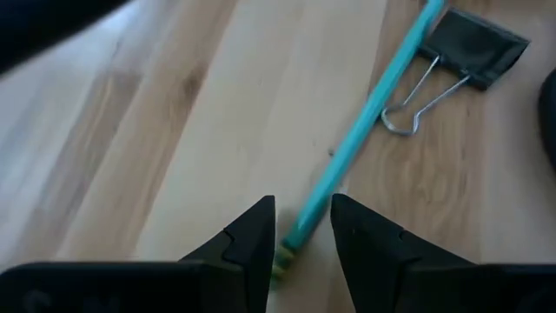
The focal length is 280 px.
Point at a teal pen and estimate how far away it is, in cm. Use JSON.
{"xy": [314, 209], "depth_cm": 11.1}
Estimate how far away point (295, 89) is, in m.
0.138
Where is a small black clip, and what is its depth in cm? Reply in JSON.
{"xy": [473, 48], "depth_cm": 11.3}
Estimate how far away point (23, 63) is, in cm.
20.8
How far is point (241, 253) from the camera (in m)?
0.062
